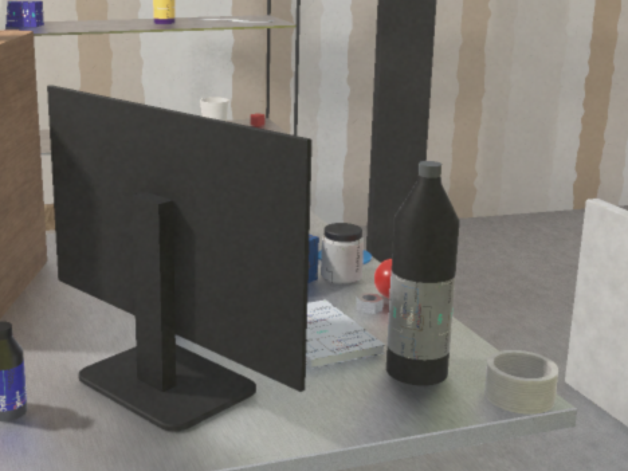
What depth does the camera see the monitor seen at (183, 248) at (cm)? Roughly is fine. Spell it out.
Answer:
one hundred nineteen centimetres
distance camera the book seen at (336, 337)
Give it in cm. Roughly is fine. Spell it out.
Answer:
one hundred forty-three centimetres
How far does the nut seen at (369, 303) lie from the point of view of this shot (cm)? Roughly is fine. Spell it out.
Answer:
one hundred fifty-five centimetres
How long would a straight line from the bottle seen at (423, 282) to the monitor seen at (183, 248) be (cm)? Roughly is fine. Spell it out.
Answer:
thirty-three centimetres
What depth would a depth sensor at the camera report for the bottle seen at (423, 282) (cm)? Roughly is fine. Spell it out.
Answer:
one hundred twenty-eight centimetres
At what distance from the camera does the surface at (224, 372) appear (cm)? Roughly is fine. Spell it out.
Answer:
one hundred thirty-two centimetres
